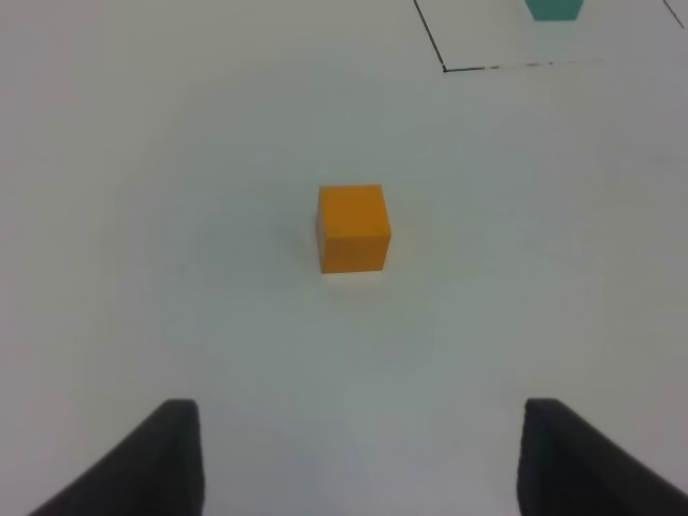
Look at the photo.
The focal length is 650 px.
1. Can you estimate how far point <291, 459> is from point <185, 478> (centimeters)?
25.0 cm
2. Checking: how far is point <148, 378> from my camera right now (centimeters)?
36.6 cm
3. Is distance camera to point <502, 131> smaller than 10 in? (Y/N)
N
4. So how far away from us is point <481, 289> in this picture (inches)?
16.5 in
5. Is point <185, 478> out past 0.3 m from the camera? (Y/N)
N
